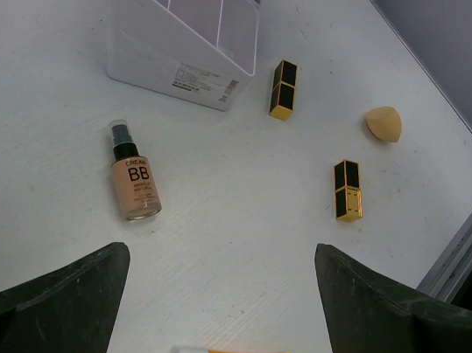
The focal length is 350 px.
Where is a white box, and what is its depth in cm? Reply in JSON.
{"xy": [189, 50], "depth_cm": 31.6}
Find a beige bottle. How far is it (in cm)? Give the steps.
Pixel: (137, 191)
Endpoints: (112, 174), (148, 164)
Size in the image = √((148 - 112)² + (174 - 164)²) = 37 px
Physical size ≈ 3.3 cm
Distance = focal length × physical size / size in the image = 350 × 3.3 / 37 = 31.2 cm
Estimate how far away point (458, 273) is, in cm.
46.8
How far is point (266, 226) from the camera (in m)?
0.386
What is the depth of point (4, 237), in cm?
29.0
